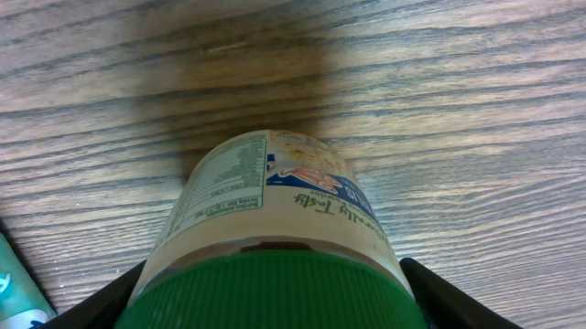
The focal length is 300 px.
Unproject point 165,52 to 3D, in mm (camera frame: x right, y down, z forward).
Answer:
(-39, -35, 93)

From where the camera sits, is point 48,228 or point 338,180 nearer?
point 338,180

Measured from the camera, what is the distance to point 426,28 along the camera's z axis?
0.310ft

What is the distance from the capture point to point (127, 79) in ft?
0.314

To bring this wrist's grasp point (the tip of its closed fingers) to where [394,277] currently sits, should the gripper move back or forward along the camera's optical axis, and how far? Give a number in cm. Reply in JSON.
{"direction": "back", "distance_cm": 2.8}

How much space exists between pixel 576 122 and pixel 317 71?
10.3 cm

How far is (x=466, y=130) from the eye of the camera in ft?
0.365

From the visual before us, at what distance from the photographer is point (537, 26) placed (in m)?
0.096

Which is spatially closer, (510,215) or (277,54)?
(277,54)

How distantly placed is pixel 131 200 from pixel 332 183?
0.269ft

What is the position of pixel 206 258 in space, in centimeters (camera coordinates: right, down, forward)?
(-1.7, 1.9, 5.9)

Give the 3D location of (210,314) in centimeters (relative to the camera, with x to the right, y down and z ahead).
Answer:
(-1.4, 2.6, 5.0)

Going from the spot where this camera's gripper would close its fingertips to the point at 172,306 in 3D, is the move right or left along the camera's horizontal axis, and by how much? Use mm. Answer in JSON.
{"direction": "left", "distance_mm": 21}

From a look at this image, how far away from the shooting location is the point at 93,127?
10.2 centimetres

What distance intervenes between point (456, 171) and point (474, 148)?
1.1 centimetres

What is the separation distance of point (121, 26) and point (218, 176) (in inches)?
2.16

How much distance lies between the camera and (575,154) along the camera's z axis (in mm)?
119

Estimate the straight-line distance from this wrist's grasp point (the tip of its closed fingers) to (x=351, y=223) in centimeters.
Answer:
3.4

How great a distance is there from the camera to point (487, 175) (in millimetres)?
121

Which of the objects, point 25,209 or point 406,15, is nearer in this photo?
point 406,15

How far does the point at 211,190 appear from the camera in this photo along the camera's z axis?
7.9 centimetres

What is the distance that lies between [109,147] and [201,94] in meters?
0.040

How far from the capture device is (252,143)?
0.096 m

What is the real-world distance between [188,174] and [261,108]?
0.125 ft

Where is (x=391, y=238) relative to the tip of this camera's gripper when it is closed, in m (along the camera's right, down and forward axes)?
(0.046, -0.001, 0.039)
